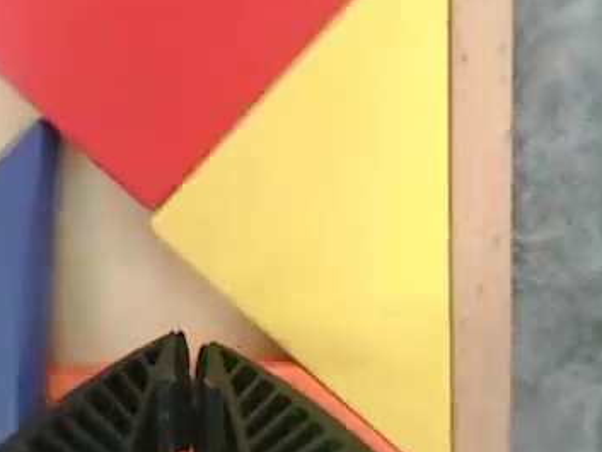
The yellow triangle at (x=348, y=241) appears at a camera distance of 130 millimeters.
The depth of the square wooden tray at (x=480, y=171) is 129 millimeters.
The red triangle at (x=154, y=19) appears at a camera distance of 122 millimeters.
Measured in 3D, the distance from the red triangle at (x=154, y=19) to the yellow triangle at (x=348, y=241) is 48 millimeters.
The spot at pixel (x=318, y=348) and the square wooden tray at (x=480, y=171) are 40 millimeters apart.
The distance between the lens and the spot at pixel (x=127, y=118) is 123 millimeters.
